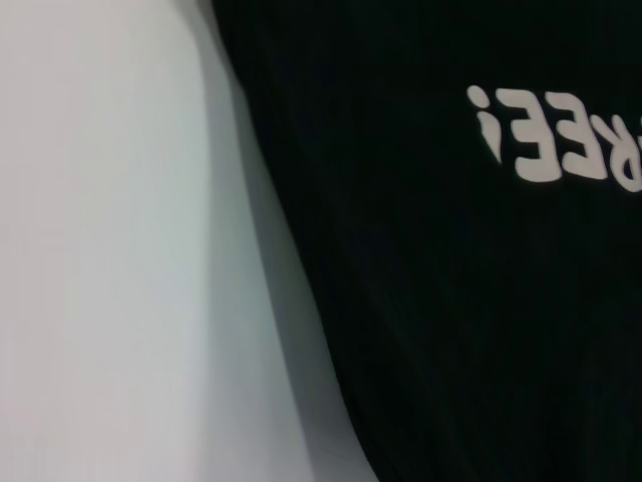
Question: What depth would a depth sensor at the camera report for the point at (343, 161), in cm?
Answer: 24.7 centimeters

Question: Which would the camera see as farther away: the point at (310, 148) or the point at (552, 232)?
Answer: the point at (552, 232)

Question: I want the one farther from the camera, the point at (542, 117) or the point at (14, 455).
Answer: the point at (542, 117)

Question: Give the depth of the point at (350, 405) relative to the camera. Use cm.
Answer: 22.3 centimeters

